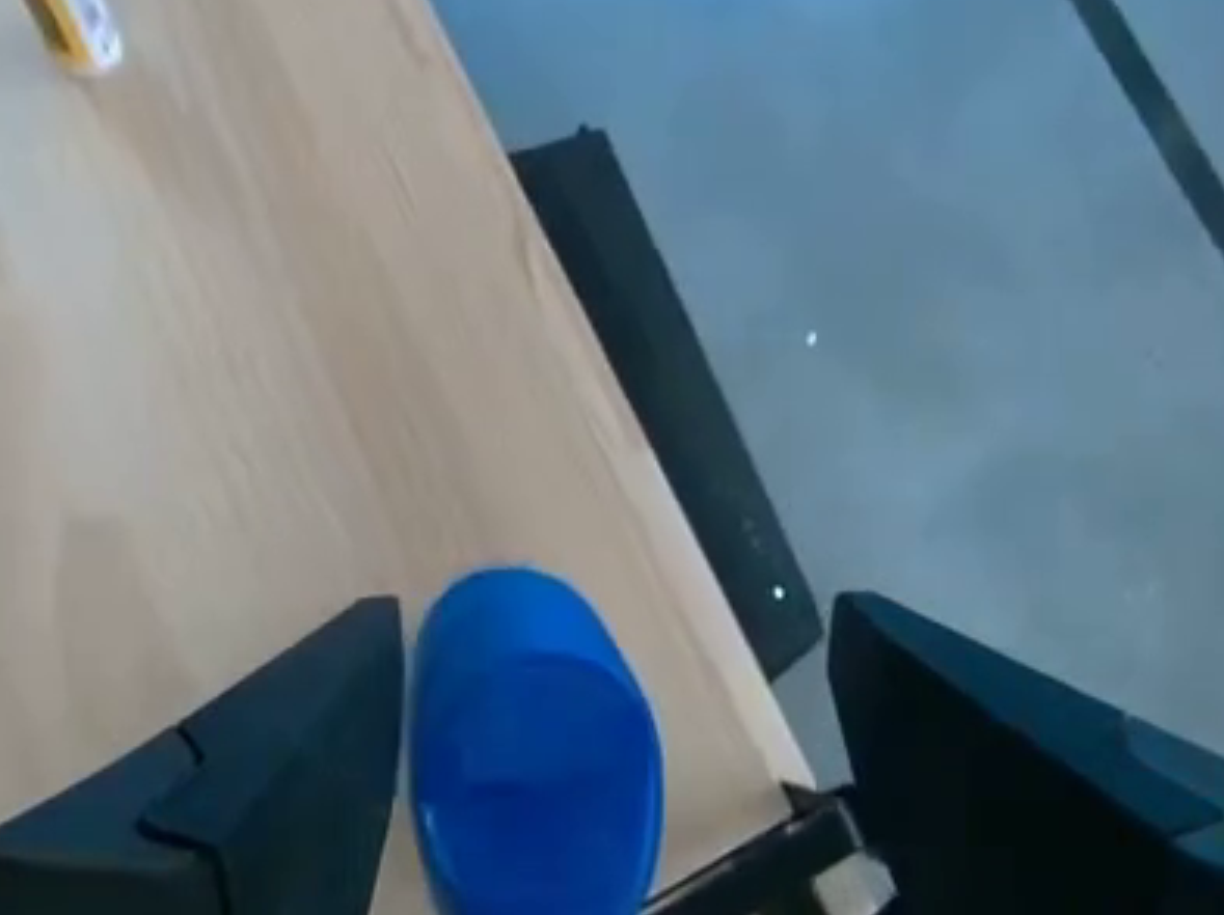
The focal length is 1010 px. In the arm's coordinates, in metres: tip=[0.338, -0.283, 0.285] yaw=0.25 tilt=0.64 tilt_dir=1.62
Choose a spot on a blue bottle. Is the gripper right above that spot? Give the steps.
Blue bottle: pixel (534, 779)
Going straight down, the gripper lands at: (557, 663)
Offset right in the picture: about -0.003 m
Offset up in the picture: about -0.017 m
Picture right, in the arm's axes = (cos(yaw), sin(yaw)) = (cos(0.25), sin(0.25)) = (0.969, 0.247)
Picture up, in the arm's axes = (-sin(yaw), cos(yaw)) = (-0.247, 0.969)
Move = offset right * picture right + offset up * picture up = -0.003 * (0.969, 0.247) + (-0.017) * (-0.247, 0.969) = (0.001, -0.017) m
Goal = tip + move = (0.338, -0.283) + (0.001, -0.017) = (0.339, -0.300) m
Length of the move = sqrt(0.001^2 + (-0.017)^2) = 0.017 m
Lined up (within 0.02 m)? 0.017 < 0.02, so yes
